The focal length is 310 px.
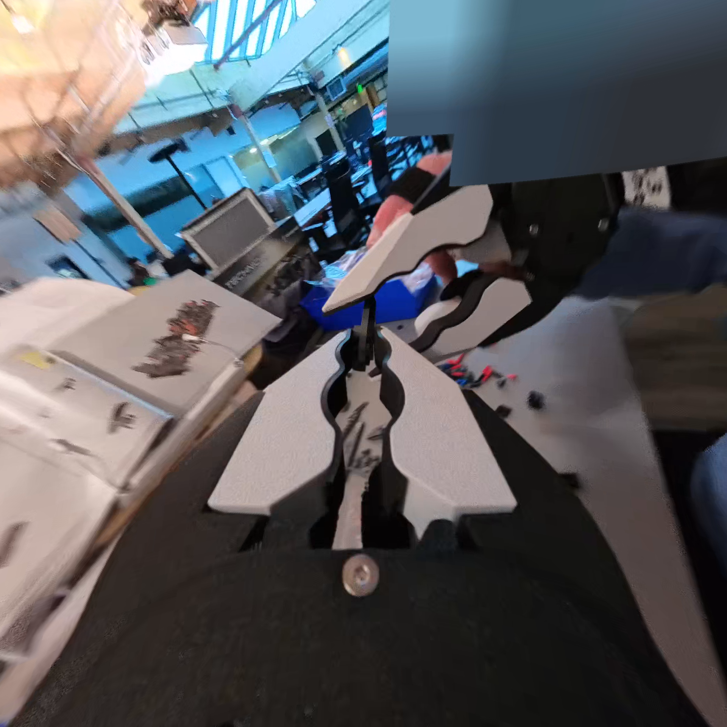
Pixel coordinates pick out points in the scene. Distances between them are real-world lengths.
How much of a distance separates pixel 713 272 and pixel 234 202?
1.043 metres

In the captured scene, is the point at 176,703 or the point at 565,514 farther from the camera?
the point at 565,514

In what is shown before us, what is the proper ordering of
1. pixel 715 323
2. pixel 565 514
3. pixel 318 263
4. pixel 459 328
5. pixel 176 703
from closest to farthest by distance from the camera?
pixel 176 703, pixel 565 514, pixel 459 328, pixel 318 263, pixel 715 323

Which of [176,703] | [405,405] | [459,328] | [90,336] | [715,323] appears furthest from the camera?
[715,323]

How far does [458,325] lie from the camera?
17.0cm

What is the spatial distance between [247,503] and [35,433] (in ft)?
1.355

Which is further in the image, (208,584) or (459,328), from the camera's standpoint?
(459,328)

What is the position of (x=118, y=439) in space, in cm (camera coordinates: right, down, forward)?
(-26.6, 8.3, 33.1)

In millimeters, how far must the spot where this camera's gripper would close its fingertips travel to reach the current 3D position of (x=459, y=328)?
57

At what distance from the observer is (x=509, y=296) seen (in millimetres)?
170

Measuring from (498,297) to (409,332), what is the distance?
1.532ft

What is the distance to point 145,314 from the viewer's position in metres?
0.456

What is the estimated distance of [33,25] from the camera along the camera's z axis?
3.234 m

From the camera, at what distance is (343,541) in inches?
14.26

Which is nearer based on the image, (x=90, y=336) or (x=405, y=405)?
(x=405, y=405)

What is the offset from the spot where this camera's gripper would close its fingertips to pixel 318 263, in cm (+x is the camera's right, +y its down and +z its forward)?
(-13.0, -27.3, 72.9)

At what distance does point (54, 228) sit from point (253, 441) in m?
4.881

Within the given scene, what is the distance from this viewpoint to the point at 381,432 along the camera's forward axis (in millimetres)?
446

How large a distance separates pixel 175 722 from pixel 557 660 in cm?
4.9

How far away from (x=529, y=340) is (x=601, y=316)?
0.326 ft

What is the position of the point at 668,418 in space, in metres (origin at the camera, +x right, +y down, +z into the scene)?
(0.997, 0.180, 0.997)

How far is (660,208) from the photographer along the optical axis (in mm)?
138

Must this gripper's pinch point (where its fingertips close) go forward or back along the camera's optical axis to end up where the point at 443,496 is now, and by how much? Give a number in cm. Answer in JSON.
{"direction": "back", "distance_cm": 8.7}

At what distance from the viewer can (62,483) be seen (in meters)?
0.306

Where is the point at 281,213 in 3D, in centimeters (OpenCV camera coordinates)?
(-131.1, -239.0, 485.5)

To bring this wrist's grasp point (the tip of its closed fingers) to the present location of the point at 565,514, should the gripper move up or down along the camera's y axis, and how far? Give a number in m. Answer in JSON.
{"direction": "down", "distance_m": 0.046}

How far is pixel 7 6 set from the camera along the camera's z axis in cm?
289.1
